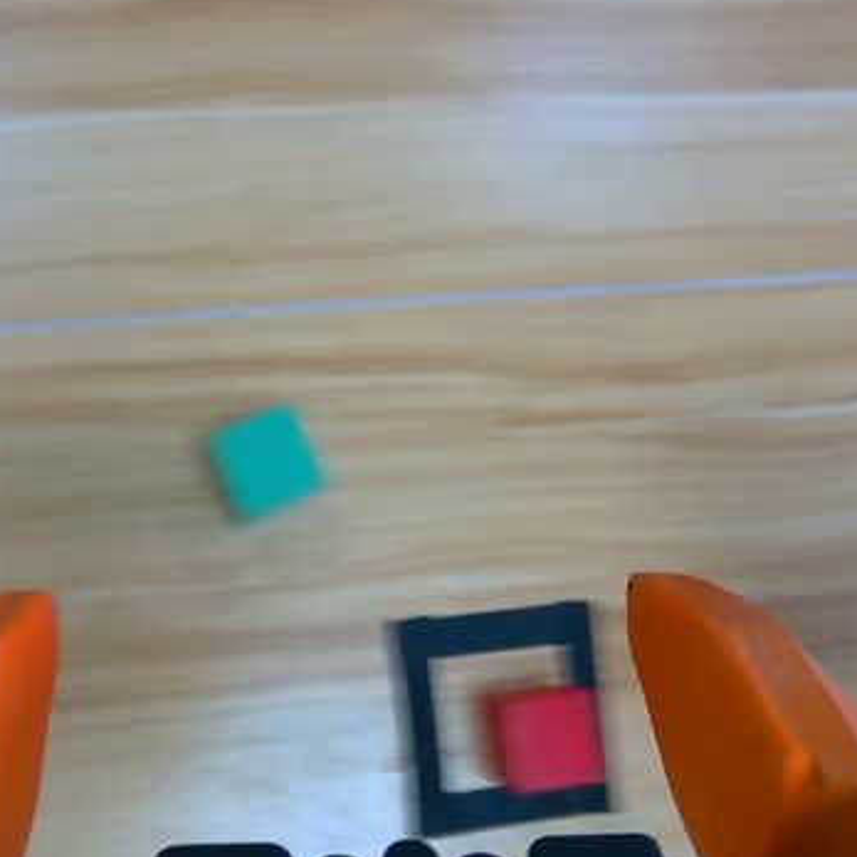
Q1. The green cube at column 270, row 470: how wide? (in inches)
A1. ~1.6 inches

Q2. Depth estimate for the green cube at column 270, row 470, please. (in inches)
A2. ~16.5 inches

